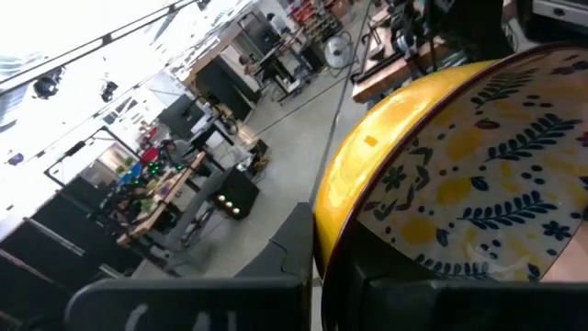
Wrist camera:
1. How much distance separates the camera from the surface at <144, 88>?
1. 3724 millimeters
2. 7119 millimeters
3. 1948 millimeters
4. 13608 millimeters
1
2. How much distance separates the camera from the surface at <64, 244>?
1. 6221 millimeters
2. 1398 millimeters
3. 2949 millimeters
3
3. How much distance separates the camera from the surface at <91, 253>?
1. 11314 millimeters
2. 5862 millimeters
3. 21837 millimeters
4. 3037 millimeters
4
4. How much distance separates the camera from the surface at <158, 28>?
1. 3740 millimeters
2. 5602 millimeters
1
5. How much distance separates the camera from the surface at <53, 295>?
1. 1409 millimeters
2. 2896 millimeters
2
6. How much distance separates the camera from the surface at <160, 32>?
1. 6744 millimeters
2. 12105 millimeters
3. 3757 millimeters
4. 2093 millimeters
3
